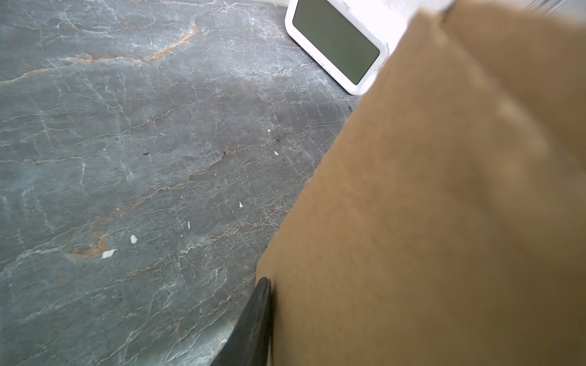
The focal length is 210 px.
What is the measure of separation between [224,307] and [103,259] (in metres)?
0.08

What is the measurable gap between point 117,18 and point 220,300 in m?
0.26

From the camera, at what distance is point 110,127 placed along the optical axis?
160 millimetres

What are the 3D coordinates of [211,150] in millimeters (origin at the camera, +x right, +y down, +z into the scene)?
(-71, -18, 179)

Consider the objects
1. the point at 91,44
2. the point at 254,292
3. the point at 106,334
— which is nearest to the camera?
the point at 254,292

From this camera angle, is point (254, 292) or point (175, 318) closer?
point (254, 292)

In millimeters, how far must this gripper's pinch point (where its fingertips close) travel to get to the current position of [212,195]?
101

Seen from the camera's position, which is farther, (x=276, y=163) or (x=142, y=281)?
(x=276, y=163)

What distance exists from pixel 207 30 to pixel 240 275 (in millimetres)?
241

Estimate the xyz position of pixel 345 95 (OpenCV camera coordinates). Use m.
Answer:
(0.067, -0.093, 0.263)

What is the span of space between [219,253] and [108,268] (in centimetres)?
6.6

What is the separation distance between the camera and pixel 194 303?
5.31 inches

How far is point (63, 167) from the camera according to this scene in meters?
0.14

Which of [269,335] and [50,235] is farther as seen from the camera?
[50,235]

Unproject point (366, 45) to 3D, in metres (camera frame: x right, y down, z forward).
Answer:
(0.078, -0.125, 0.216)

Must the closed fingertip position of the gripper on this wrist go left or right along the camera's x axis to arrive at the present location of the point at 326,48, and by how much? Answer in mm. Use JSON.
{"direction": "right", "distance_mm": 41}

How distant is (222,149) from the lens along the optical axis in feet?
0.60

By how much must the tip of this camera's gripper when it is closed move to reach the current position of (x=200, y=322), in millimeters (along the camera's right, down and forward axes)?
(-59, 39, 38)

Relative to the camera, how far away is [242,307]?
0.467 ft

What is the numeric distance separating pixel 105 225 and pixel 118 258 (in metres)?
0.02

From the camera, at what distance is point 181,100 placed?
0.19m

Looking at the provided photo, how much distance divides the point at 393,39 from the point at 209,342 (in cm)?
28.2

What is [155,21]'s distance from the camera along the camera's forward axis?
0.696 feet

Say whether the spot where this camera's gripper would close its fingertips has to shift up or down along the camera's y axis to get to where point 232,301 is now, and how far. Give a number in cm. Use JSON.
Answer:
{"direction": "down", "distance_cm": 3.2}

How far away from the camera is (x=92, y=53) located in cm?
17.8

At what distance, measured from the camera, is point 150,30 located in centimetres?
20.6

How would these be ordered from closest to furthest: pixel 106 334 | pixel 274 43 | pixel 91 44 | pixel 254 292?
pixel 254 292 < pixel 106 334 < pixel 91 44 < pixel 274 43
